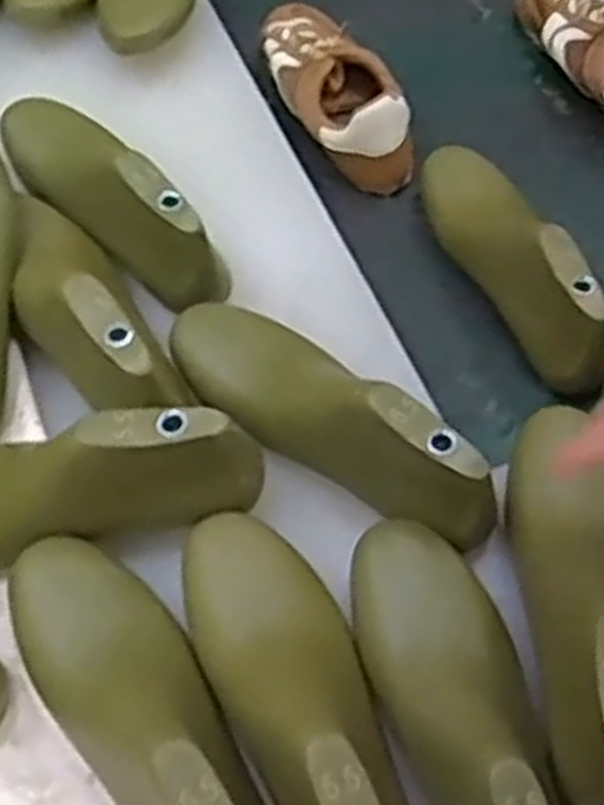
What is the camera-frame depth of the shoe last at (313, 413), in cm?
57.3
